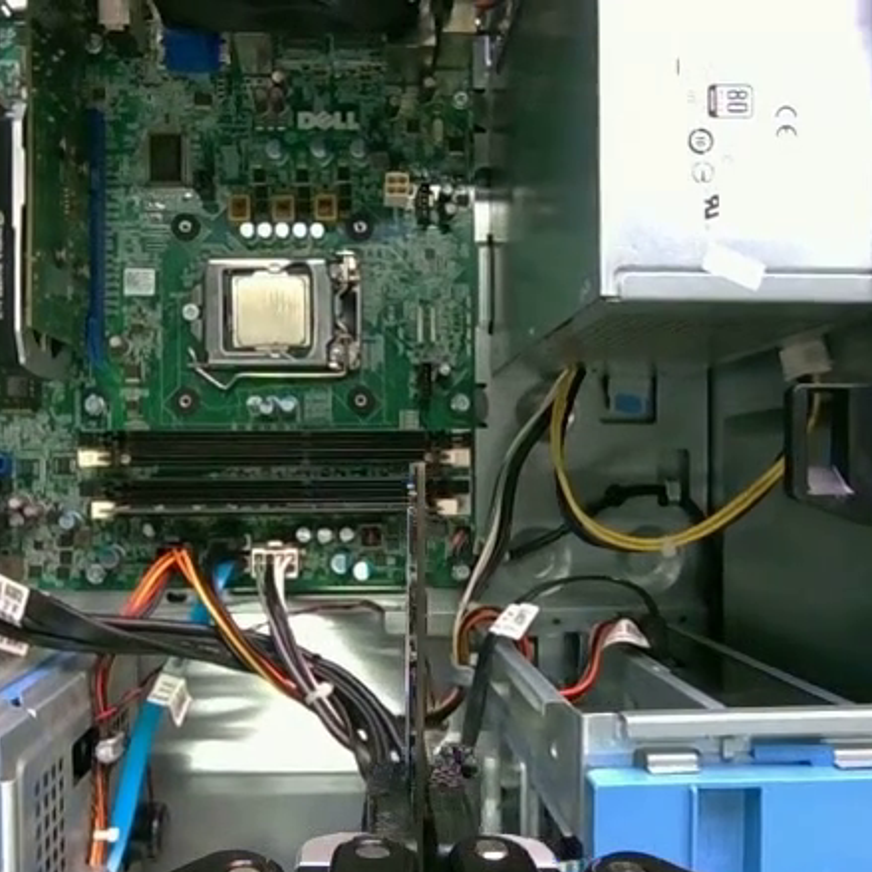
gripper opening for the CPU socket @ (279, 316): 0.066 meters
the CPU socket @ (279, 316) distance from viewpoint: 0.333 meters
